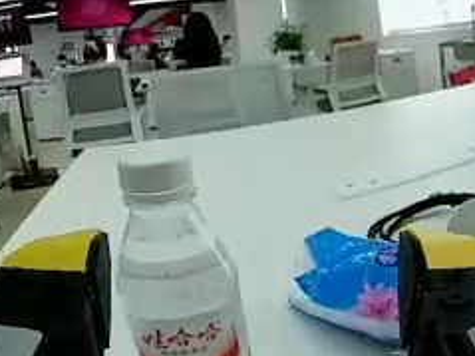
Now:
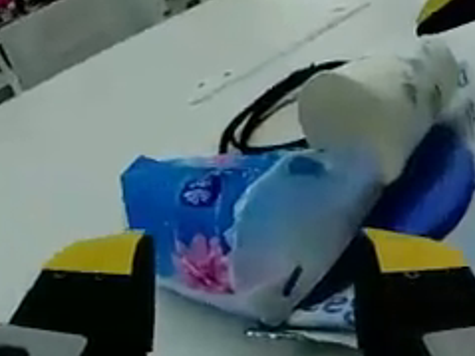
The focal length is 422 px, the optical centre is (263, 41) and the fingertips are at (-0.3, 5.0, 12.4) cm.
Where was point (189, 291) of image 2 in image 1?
[353, 319]
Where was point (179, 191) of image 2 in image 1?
[374, 254]
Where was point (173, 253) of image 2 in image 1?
[361, 291]
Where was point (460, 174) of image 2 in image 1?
out of view
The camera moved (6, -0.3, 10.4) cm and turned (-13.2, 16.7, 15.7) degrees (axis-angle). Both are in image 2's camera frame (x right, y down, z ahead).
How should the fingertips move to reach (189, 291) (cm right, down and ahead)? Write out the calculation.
In image 1: (353, 319)
Lens distortion: too large to triangulate
Estimated depth ≈ 16.0 cm
Right of the camera ≈ -3.2 cm
Down from the camera ≈ 10.9 cm
From the fingertips = (right, down, depth) - fingertips = (-3.2, 10.9, 16.0) - (-0.3, 5.0, 12.4) = (-2.9, 5.9, 3.6) cm
Is that point where the fingertips would close? no
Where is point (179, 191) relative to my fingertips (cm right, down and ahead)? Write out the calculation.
In image 1: (374, 254)
Lens distortion: too large to triangulate
Estimated depth ≈ 18.1 cm
Right of the camera ≈ -3.8 cm
Down from the camera ≈ 6.8 cm
From the fingertips = (right, down, depth) - fingertips = (-3.8, 6.8, 18.1) - (-0.3, 5.0, 12.4) = (-3.5, 1.8, 5.7) cm
Is that point where the fingertips would close? no
